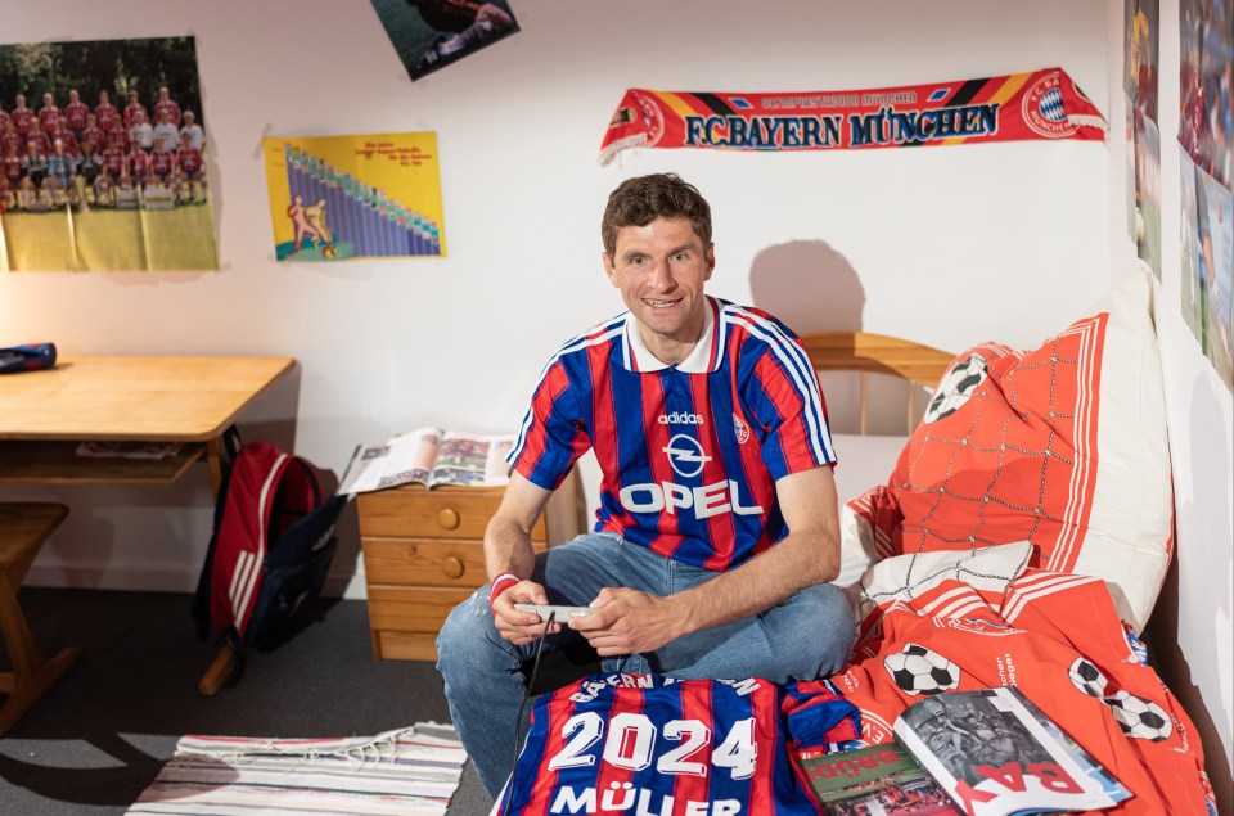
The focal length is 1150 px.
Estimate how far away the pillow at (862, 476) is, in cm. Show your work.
Edges: (852, 434), (846, 587)
Actual span ≈ 36.7 cm
Span in pixels = √((852 − 846)² + (587 − 434)²) = 153 px
Distance from the camera = focal length × actual span ÷ span in pixels = 1150 × 36.7 ÷ 153 = 275.8 cm
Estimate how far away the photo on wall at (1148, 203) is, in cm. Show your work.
Edges: (1145, 114), (1147, 266)
Actual span ≈ 28.8 cm
Span in pixels = √((1147 − 1145)² + (266 − 114)²) = 152 px
Distance from the camera = focal length × actual span ÷ span in pixels = 1150 × 28.8 ÷ 152 = 217.9 cm
